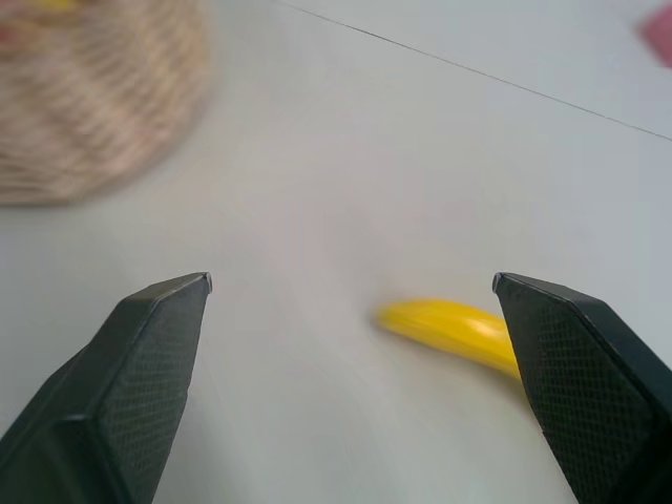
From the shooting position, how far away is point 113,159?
200 millimetres

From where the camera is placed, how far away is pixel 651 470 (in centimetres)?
5.7

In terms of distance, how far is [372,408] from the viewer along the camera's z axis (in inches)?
7.58

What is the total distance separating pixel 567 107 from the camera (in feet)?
1.099

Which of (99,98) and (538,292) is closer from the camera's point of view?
(538,292)

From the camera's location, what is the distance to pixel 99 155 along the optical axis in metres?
0.194

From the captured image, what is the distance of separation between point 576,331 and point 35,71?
185mm

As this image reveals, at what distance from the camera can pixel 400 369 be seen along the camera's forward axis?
20.2 centimetres

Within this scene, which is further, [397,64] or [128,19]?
[397,64]

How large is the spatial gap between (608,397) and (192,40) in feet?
0.741

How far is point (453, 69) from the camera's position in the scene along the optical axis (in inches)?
12.57

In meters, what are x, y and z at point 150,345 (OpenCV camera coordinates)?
(-0.030, 0.016, 0.068)

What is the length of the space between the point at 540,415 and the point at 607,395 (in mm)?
21

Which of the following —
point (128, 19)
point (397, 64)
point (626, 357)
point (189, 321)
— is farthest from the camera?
point (397, 64)

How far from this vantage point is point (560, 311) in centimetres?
7.4

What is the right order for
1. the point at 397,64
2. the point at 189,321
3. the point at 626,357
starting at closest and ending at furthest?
the point at 626,357, the point at 189,321, the point at 397,64

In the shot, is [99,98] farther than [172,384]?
Yes

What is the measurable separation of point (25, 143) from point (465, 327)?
202 millimetres

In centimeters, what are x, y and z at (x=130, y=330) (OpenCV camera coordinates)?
(-3.2, 1.2, 6.5)

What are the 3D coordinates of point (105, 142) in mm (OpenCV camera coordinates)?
(-104, -51, 191)

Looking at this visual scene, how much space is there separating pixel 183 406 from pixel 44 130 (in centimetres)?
14.3

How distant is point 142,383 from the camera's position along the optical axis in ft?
0.214

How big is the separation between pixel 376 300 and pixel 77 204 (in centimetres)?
16.4
